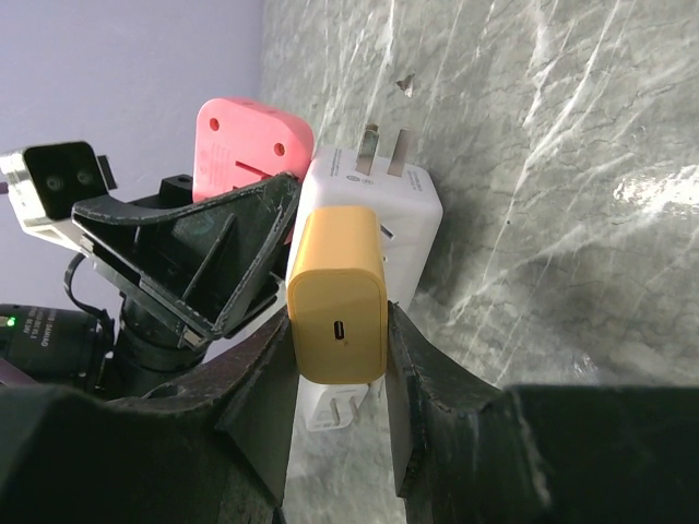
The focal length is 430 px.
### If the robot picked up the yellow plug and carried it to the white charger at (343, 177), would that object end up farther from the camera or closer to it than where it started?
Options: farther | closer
farther

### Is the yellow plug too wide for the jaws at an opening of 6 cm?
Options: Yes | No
No

